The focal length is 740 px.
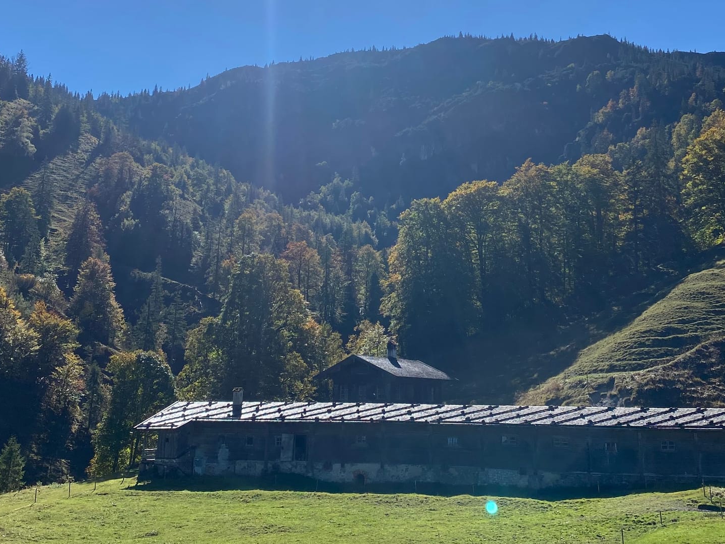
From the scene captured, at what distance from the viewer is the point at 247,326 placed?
76.0 meters

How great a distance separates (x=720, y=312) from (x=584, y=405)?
2069 cm

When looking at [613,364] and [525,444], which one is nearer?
[525,444]

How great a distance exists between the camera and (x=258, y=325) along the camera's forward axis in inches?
2998

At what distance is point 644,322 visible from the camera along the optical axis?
76199 mm

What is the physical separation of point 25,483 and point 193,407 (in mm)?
30574

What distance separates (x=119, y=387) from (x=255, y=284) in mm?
16823

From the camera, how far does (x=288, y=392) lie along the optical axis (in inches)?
2979

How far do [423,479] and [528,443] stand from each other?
22.9 feet

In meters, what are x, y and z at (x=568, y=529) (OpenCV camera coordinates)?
(8.82, 11.05, 31.29)

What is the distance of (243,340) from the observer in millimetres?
75370

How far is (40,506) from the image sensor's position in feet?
134

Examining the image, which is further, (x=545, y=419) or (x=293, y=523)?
(x=545, y=419)

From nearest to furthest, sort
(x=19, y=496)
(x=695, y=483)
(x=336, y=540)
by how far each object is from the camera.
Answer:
(x=336, y=540) → (x=695, y=483) → (x=19, y=496)

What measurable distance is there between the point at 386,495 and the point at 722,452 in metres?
19.3

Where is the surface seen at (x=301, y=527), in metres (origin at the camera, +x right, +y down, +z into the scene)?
(-2.85, 11.95, 34.44)

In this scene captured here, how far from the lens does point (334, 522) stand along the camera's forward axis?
35331mm

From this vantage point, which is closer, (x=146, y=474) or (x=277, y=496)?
(x=277, y=496)

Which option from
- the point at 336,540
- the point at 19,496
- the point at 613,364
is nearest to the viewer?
the point at 336,540

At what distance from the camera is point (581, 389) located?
218 ft

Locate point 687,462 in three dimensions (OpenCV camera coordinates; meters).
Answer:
(18.87, 11.03, 42.11)

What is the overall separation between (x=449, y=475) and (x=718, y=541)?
832 inches

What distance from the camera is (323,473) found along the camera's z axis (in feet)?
160
